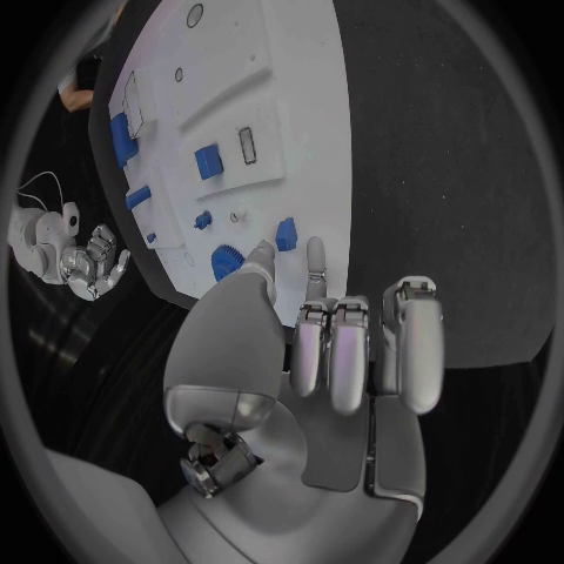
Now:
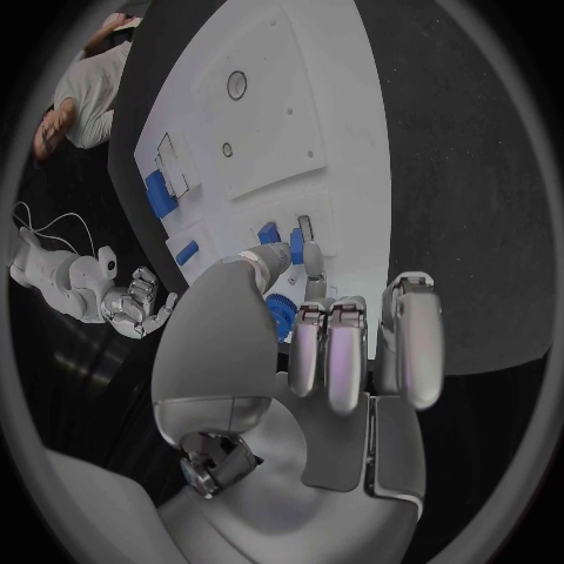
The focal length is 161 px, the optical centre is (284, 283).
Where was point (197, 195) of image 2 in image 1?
[154, 133]
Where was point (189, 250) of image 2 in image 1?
[140, 195]
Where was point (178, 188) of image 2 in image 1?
[135, 125]
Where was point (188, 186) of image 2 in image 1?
[143, 120]
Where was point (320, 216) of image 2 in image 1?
[262, 126]
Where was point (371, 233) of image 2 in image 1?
[327, 145]
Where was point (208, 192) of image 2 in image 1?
[162, 127]
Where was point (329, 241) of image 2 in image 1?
[274, 156]
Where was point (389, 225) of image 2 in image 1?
[349, 133]
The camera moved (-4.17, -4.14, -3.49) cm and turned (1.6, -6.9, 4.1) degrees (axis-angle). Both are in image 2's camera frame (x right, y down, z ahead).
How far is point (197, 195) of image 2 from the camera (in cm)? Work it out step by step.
In image 1: (154, 133)
Lens distortion: too large to triangulate
Estimated depth ≈ 18.7 cm
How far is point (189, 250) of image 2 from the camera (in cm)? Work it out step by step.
In image 1: (140, 195)
Lens distortion: too large to triangulate
Estimated depth ≈ 21.3 cm
